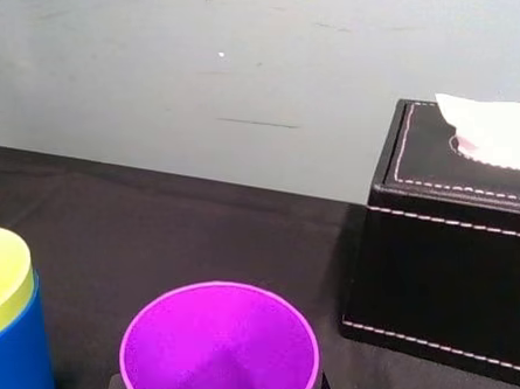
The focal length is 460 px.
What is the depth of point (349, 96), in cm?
57.3
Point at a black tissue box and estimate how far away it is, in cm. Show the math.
Position in the image: (459, 276)
Endpoints: (448, 363), (503, 169)
Size in pixels = √((503 − 448)² + (363 − 169)²) = 202 px
Real size ≈ 10.0 cm
Depth = focal length × real size ÷ size in pixels = 460 × 10.0 ÷ 202 = 22.8 cm
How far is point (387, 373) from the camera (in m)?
0.24
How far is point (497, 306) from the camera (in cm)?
20.8
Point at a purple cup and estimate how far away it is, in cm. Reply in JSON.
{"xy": [219, 358], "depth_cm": 19.2}
